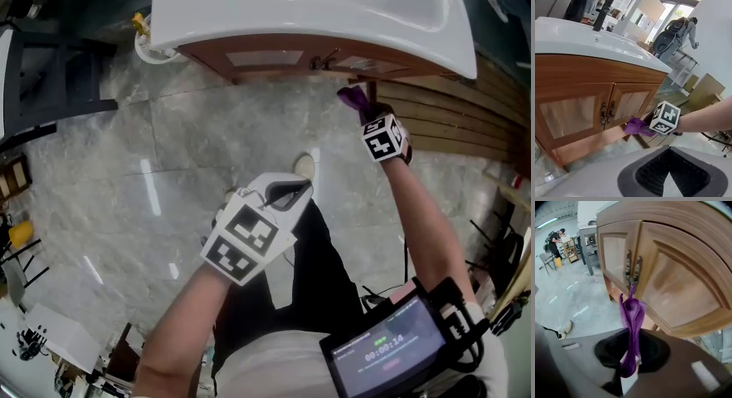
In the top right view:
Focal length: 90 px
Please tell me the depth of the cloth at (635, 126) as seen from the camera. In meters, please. 0.406 meters
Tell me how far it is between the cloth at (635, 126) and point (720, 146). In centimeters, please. 224.8 centimeters
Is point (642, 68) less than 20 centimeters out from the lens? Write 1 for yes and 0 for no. 0
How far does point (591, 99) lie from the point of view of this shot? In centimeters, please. 32.5 centimeters
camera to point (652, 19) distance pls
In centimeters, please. 275.9 centimeters
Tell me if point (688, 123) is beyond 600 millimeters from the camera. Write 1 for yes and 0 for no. 0
